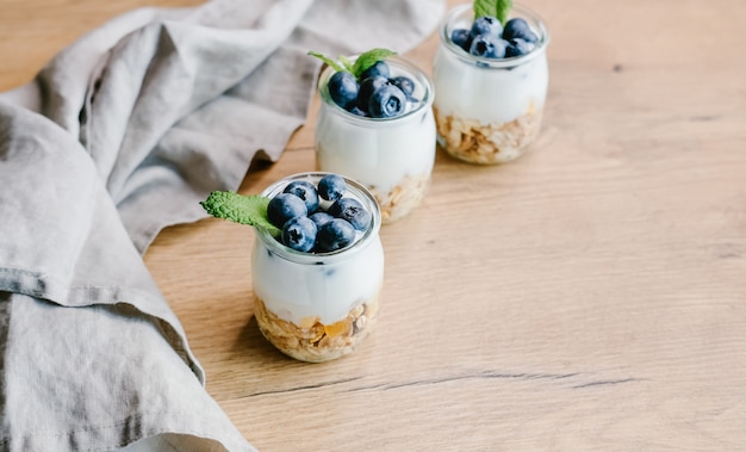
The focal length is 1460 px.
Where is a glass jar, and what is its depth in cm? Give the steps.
Pixel: (318, 288)
Edges: (297, 357), (349, 180)
Apparent size = √((349 − 297)² + (357 − 180)²) = 184 px
Physical size ≈ 9.6 cm
Distance from the camera = focal length × physical size / apparent size = 1460 × 9.6 / 184 = 76.2 cm
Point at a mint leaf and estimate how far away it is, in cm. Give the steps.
Pixel: (240, 209)
Edges: (203, 200), (279, 229)
Apparent size = √((279 − 203)² + (229 − 200)²) = 81 px
Physical size ≈ 4.1 cm
Distance from the camera = focal length × physical size / apparent size = 1460 × 4.1 / 81 = 73.9 cm
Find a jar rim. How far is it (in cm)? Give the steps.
Pixel: (333, 254)
Edges: (256, 233), (380, 212)
Apparent size = √((380 − 256)² + (233 − 212)²) = 126 px
Physical size ≈ 6.5 cm
Distance from the camera = focal length × physical size / apparent size = 1460 × 6.5 / 126 = 75.3 cm
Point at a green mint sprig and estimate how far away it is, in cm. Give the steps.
Pixel: (358, 62)
Edges: (309, 54), (396, 53)
Apparent size = √((396 − 309)² + (54 − 53)²) = 87 px
Physical size ≈ 5.0 cm
Distance from the camera = focal length × physical size / apparent size = 1460 × 5.0 / 87 = 83.9 cm
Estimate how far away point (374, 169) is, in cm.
84.4
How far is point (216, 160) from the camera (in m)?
0.893
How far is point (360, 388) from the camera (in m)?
0.782
